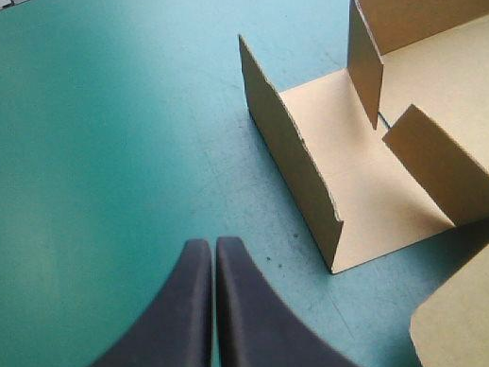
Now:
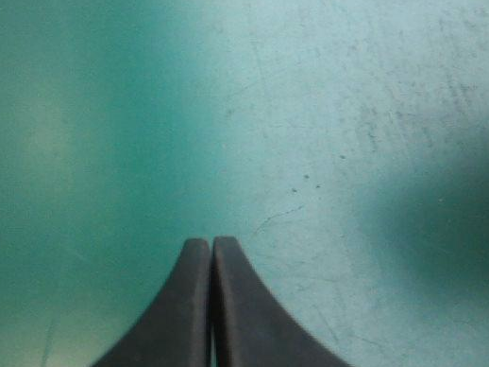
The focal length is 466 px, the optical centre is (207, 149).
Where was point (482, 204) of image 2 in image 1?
[421, 253]
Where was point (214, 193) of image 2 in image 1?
hidden
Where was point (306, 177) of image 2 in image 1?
[268, 259]
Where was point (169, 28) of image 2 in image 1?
[132, 151]
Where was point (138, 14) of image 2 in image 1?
[104, 144]
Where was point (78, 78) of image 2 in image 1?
[60, 208]
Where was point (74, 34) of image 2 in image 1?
[52, 171]
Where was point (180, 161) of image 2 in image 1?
[158, 264]
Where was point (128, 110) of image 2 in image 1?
[107, 227]
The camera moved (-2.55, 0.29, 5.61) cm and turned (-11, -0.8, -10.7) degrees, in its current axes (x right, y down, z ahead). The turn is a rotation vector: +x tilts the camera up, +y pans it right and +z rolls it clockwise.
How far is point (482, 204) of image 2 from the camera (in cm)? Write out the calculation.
In image 1: (421, 253)
Lens distortion: small
Corrected for the turn = (421, 253) rotated by (11, 0.8, 10.7) degrees = (408, 200)
Parallax in x = 408 - 482 = -74 px
Pixels from centre = 408 - 207 = 201 px
Depth = (focal length × move right - pixels from centre × move ahead) / parallax = (466 × (-2.55) - 201 × 5.61) / (-74) = (-1188.3 - 1127.61) / (-74) = -2315.91 / (-74) = 31.3 cm
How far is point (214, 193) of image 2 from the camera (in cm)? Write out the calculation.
In image 1: hidden, so can't triangulate
Depth ≈ 33.1 cm
